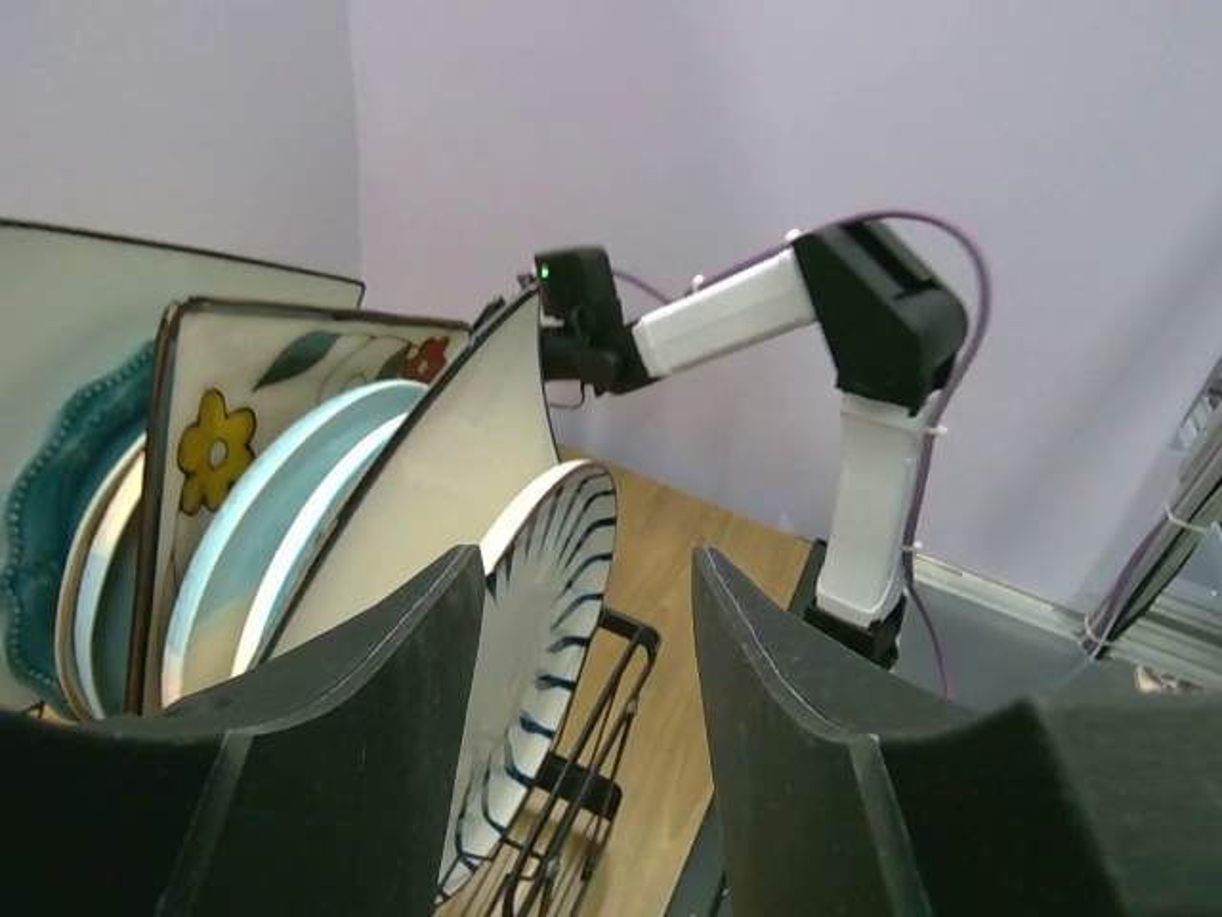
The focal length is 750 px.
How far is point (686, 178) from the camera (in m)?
0.819
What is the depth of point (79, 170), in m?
0.671
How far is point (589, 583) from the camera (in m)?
0.417
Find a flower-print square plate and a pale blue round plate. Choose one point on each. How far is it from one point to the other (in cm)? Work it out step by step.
Flower-print square plate: at (243, 371), depth ~ 28.5 cm
Pale blue round plate: at (270, 495), depth ~ 27.3 cm
Offset across the image ~ 5.0 cm
Depth offset = 28.5 - 27.3 = 1.2 cm
Total distance = sqrt(offset across the image**2 + depth offset**2) = sqrt(5.0**2 + 1.2**2) = 5.1 cm
